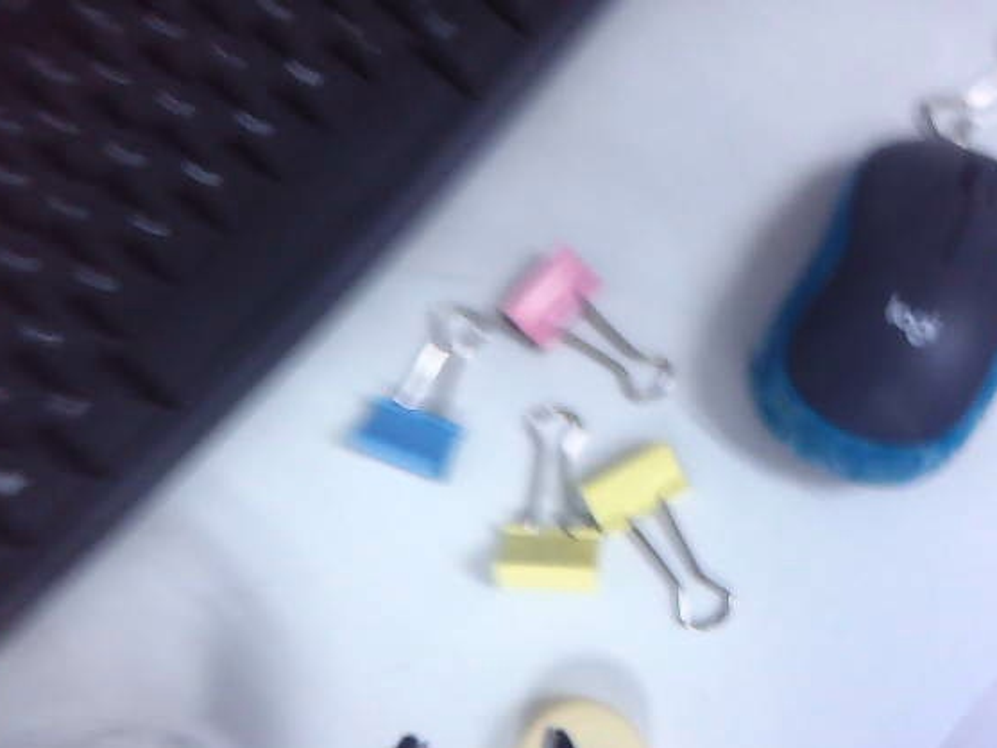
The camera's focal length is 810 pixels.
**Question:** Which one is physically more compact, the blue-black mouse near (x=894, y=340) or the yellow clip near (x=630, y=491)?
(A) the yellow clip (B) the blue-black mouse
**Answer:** A

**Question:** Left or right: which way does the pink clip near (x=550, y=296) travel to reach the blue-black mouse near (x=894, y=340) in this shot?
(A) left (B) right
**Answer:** B

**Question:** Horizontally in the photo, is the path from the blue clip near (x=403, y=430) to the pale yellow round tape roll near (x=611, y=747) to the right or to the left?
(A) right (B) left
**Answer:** A

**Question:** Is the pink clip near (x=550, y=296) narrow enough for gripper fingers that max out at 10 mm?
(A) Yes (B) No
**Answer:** B

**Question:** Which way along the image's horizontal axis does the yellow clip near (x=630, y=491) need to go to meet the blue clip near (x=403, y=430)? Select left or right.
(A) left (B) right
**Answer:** A

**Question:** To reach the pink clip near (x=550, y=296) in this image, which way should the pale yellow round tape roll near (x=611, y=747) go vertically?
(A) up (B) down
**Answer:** A

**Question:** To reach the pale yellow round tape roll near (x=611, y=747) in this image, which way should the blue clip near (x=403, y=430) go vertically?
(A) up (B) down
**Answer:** B

